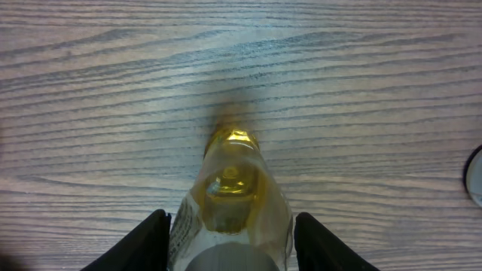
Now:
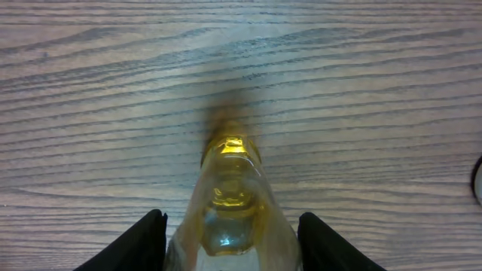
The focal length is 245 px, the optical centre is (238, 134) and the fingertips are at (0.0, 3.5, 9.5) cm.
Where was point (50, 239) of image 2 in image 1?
[67, 225]
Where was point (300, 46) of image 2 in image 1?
[302, 48]
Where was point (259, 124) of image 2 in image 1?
[264, 120]
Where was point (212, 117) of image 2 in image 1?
[220, 113]
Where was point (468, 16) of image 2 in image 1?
[458, 22]
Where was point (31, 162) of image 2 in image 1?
[52, 152]
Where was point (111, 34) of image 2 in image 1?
[130, 35]
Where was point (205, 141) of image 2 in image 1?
[213, 135]
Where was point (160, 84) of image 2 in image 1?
[173, 81]
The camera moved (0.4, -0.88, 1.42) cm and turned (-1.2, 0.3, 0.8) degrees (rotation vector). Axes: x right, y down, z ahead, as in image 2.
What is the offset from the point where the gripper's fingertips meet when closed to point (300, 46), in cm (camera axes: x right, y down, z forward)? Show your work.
In image 1: (302, 48)
Lens distortion: small
Without the rotation = (302, 48) rotated by (1.2, -0.3, -0.8) degrees = (300, 41)
Disparity in y = 41 − 46 = -5 px, too small to triangulate
Depth ≈ 18.0 cm
Right of the camera = (x − centre x) × depth / focal length = (300 − 238) × 18.0 / 245 = 4.6 cm
Down from the camera = (y − centre y) × depth / focal length = (46 − 134) × 18.0 / 245 = -6.5 cm
From the fingertips = (right, down, depth) − fingertips = (4.6, -6.5, 18.0) − (0.0, 3.5, 9.5) = (4.6, -10.0, 8.5) cm
Between the fingers? no
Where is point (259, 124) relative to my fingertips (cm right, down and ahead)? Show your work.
In image 1: (264, 120)
Lens distortion: small
Without the rotation = (264, 120) rotated by (1.2, -0.3, -0.8) degrees = (263, 115)
Disparity in y = 115 − 124 = -9 px, too small to triangulate
Depth ≈ 18.9 cm
Right of the camera = (x − centre x) × depth / focal length = (259 − 238) × 18.9 / 245 = 1.6 cm
Down from the camera = (y − centre y) × depth / focal length = (124 − 134) × 18.9 / 245 = -0.8 cm
From the fingertips = (right, down, depth) − fingertips = (1.6, -0.8, 18.9) − (0.0, 3.5, 9.5) = (1.6, -4.3, 9.4) cm
Between the fingers? no
